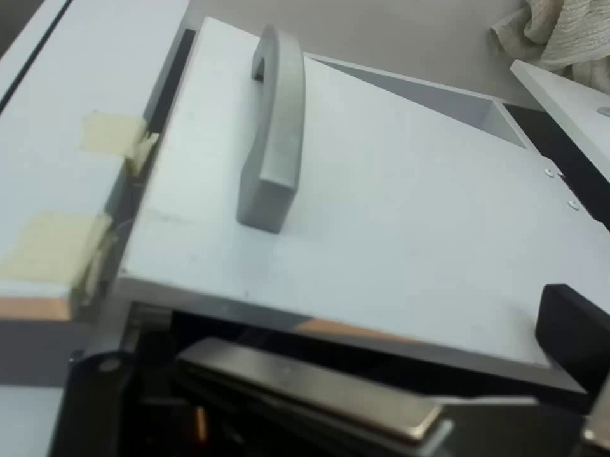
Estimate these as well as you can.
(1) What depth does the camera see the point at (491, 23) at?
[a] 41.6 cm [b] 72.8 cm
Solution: a
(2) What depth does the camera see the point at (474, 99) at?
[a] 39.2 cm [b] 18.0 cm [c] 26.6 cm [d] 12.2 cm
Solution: a
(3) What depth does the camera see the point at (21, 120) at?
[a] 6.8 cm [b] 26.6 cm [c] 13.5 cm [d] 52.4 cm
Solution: c
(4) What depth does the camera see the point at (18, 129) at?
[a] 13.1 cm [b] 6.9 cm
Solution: a
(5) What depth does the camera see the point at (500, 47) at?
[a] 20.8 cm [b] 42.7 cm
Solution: b
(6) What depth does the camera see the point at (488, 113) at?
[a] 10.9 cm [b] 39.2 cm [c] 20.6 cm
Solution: b
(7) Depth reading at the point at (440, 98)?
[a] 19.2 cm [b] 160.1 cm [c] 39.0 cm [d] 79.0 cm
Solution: c
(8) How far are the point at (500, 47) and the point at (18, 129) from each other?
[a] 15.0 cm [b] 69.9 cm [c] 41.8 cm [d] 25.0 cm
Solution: c
